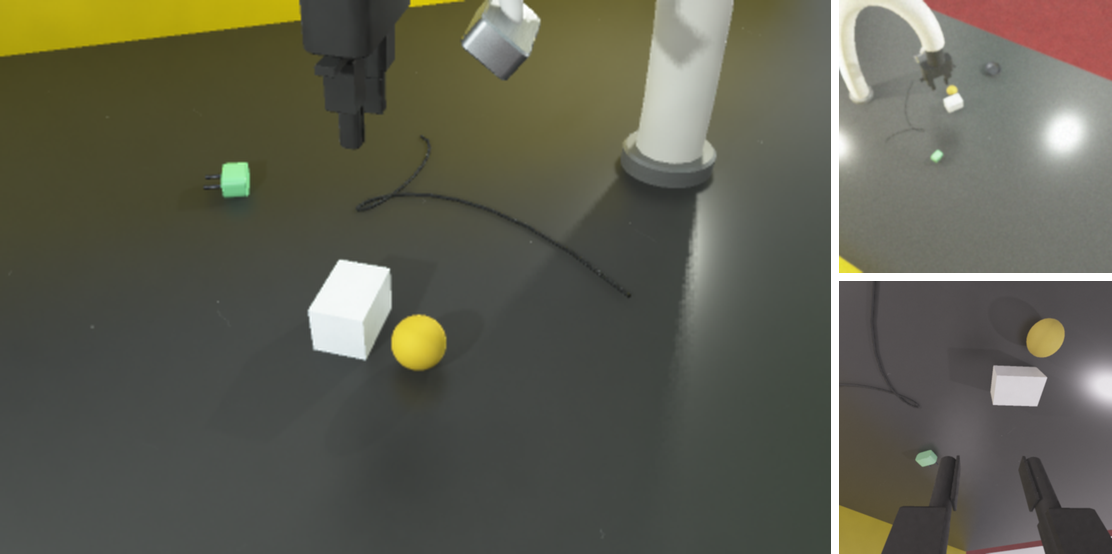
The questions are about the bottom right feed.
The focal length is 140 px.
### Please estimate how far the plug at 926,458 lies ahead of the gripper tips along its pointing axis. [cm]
13.1 centimeters forward.

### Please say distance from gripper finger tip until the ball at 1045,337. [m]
Close to 0.142 meters.

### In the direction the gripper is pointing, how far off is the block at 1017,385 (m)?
About 0.111 meters along the axis.

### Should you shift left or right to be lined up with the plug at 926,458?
I'm going with left.

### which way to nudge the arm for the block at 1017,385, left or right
Right, no doubt.

